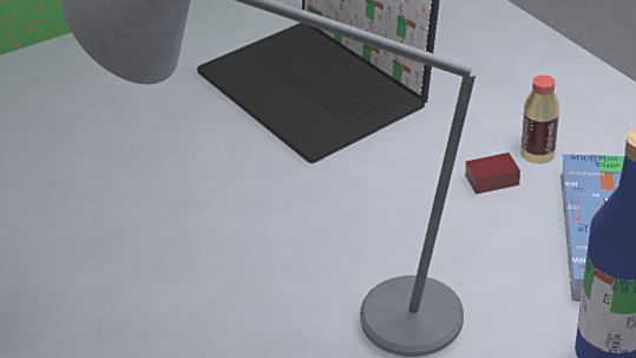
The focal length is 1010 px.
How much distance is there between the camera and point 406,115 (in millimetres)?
1511

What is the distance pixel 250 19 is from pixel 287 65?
0.189m

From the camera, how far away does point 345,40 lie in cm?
163.9

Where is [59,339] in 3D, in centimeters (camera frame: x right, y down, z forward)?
(-30.5, 18.9, 121.7)

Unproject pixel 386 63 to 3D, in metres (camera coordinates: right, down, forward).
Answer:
(0.106, -0.180, 1.567)

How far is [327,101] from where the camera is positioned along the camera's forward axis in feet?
5.048

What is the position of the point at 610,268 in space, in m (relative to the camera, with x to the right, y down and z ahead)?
(0.297, 0.091, 1.019)

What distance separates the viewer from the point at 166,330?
3.990ft

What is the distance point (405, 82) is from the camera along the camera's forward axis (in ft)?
5.060

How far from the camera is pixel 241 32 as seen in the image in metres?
1.737

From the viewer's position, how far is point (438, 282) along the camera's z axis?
1.219m

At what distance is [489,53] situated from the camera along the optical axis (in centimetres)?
163.6

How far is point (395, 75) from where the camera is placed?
61.27 inches
